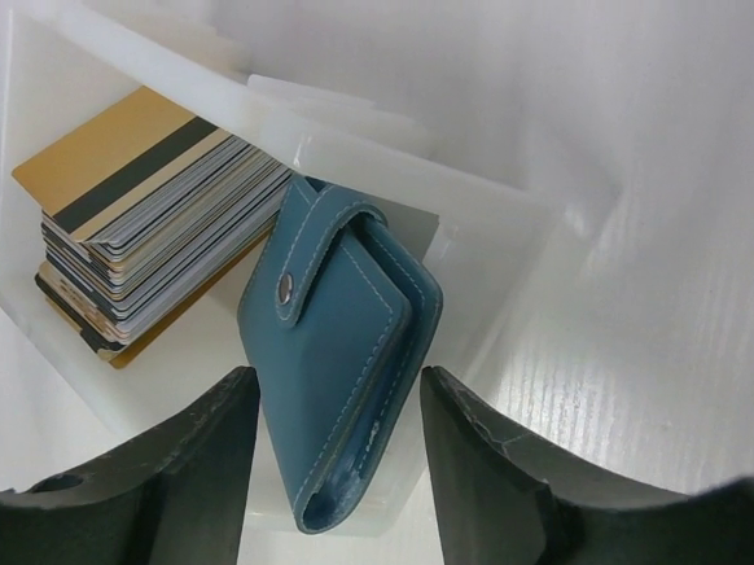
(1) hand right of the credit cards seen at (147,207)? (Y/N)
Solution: Y
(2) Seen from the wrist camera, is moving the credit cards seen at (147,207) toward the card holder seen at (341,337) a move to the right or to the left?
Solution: right
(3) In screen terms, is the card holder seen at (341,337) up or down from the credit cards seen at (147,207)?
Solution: down
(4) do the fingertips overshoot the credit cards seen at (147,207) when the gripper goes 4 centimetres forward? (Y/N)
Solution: N
